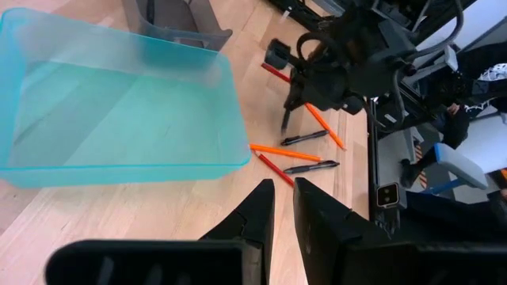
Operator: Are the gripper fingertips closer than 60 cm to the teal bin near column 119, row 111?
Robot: Yes.
